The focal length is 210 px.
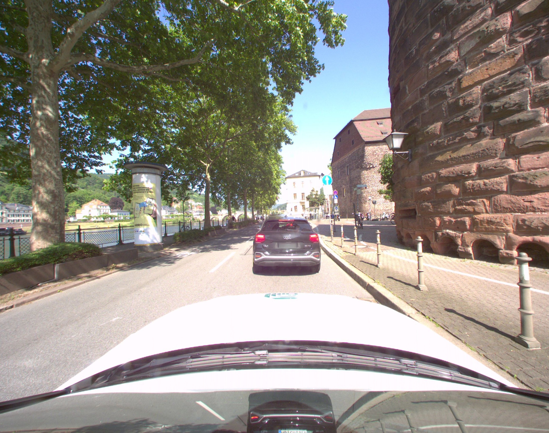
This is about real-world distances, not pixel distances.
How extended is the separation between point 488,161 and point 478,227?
1.50 meters

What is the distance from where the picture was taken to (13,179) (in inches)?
434

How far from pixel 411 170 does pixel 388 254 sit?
2752 millimetres

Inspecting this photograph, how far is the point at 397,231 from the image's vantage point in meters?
7.88

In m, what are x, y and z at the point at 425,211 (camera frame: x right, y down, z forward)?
(4.32, -0.11, 6.02)

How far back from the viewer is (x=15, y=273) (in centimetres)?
451

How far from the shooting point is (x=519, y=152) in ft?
14.1

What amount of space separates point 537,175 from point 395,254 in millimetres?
3235

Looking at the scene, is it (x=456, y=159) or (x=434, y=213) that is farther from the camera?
(x=434, y=213)

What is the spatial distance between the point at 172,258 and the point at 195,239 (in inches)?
229

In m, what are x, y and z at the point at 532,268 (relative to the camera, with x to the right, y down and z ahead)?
(5.18, 1.08, 4.18)

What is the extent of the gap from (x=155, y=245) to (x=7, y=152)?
868 cm

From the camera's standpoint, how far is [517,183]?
4308mm

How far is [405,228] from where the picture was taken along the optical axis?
7.12 m

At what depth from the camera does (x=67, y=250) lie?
18.5 ft

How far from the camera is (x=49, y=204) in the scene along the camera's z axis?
19.4ft

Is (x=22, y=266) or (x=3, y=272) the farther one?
(x=22, y=266)

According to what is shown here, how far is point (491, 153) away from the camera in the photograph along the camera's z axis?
15.3 ft

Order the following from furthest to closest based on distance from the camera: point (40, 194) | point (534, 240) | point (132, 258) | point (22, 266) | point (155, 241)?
point (155, 241) → point (132, 258) → point (40, 194) → point (22, 266) → point (534, 240)

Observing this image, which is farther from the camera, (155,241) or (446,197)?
(155,241)

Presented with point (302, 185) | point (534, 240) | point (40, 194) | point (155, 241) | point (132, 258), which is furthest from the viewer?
point (302, 185)

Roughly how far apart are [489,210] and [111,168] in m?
24.9

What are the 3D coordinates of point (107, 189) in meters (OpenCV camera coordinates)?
(-15.03, -2.22, 18.09)
